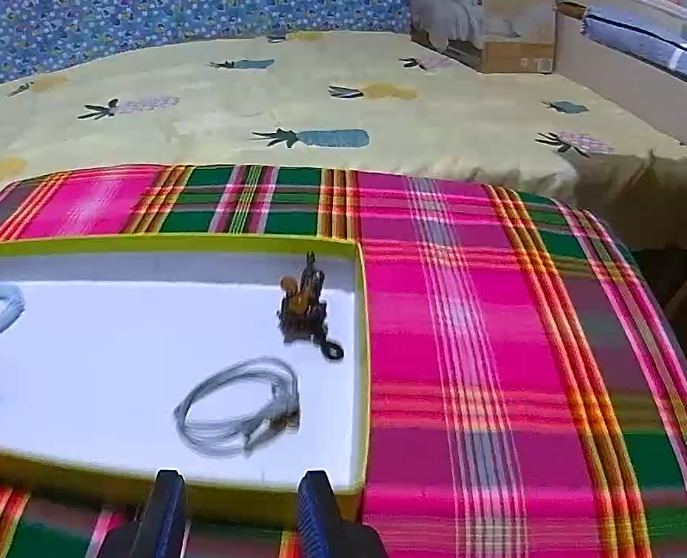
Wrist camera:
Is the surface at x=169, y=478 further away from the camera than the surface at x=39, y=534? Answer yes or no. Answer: no
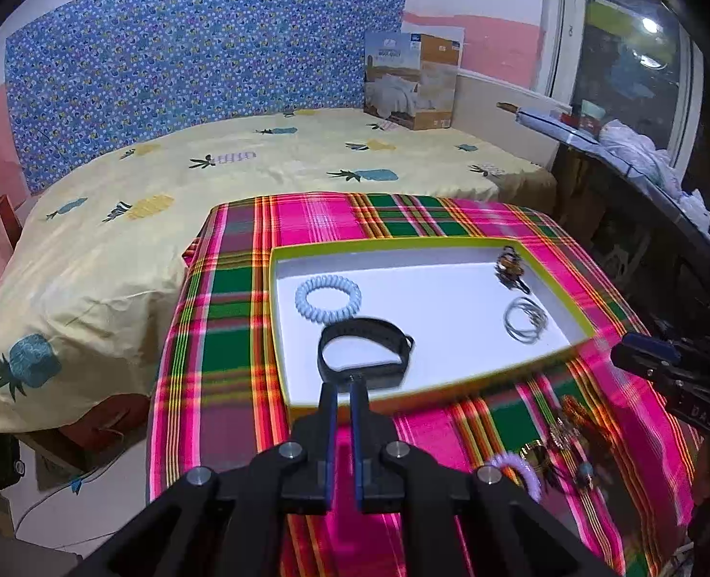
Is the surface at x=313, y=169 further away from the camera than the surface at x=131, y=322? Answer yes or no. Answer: yes
